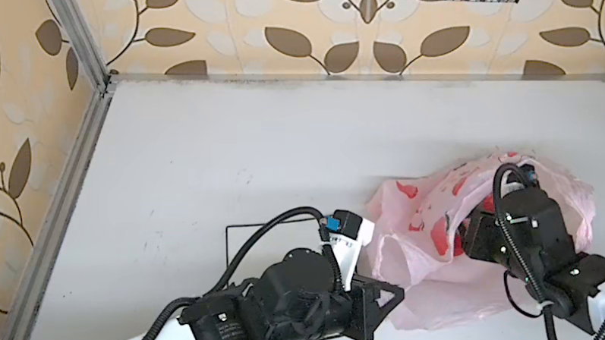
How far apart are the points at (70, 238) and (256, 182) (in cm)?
34.3
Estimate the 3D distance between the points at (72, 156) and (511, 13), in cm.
95.1
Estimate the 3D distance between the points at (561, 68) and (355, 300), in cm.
85.5
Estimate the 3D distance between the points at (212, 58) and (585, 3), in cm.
78.4
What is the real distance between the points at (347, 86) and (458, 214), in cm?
51.7
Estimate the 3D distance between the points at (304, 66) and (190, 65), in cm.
25.5
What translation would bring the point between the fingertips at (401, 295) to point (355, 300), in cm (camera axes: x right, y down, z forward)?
-6.4, -1.8, -8.4
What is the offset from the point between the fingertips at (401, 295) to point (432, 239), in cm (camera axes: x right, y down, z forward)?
5.9, -5.3, 10.9
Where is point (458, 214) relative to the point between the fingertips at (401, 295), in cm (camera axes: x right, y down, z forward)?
8.7, -9.7, 6.3
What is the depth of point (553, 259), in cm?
66.4
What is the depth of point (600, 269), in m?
0.629
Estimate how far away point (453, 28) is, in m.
1.168
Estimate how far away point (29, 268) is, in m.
1.003
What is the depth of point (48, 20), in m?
1.078
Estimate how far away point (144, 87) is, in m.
1.231
